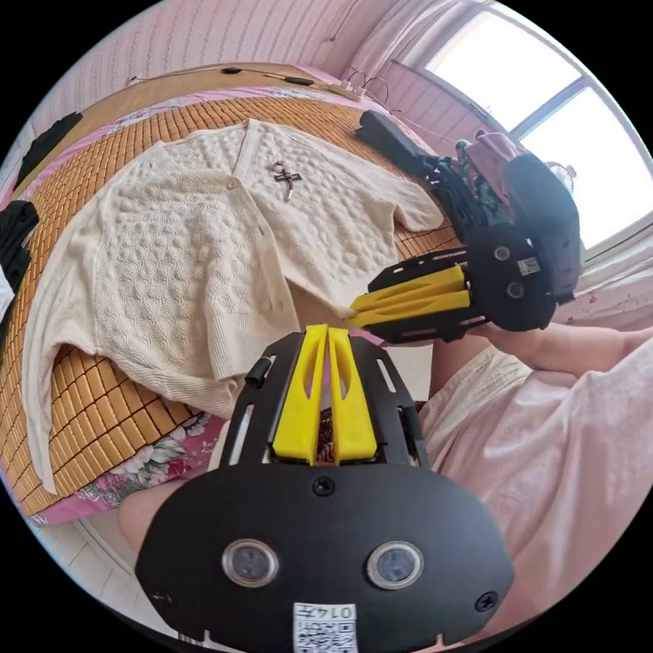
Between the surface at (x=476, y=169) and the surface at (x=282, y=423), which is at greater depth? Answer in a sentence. It's the surface at (x=476, y=169).
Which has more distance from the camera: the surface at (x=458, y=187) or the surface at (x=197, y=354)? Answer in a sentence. The surface at (x=458, y=187) is deeper.
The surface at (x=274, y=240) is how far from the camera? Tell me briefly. 0.279 meters, roughly.
